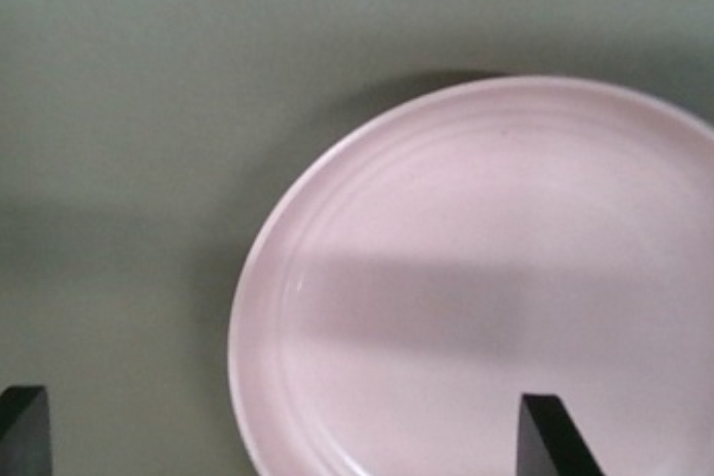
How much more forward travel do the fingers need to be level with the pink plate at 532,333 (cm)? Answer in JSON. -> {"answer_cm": 11.4}
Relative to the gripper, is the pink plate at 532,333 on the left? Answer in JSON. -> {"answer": false}
